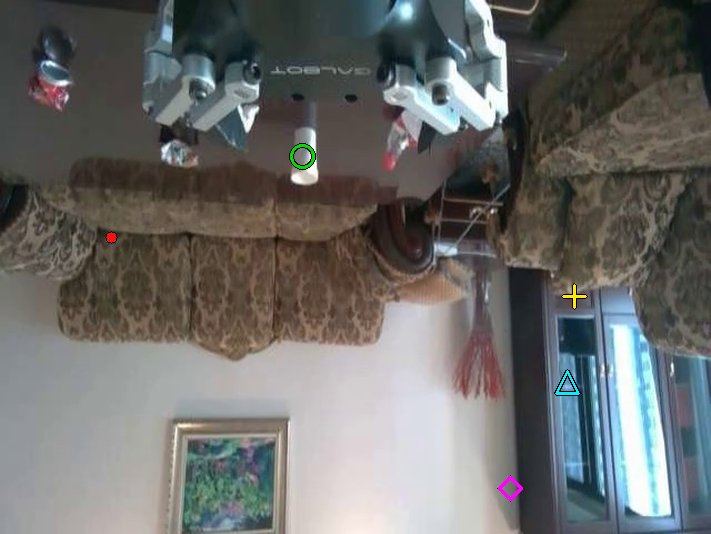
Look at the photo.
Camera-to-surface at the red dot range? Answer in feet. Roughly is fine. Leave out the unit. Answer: 7
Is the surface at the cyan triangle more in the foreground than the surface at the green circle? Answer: no
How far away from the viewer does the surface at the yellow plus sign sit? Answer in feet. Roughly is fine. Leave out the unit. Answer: 8
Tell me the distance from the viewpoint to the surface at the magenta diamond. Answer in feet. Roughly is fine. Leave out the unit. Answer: 9
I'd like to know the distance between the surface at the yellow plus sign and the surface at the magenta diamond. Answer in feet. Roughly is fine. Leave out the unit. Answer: 4
